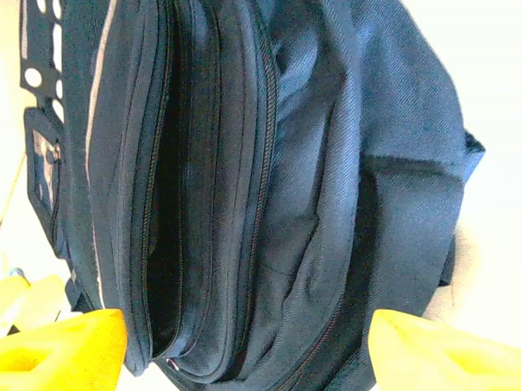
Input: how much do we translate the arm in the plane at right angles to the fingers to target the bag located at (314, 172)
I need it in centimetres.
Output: right 2.8 cm; up 2.1 cm
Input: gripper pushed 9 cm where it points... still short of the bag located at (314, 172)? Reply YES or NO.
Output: NO
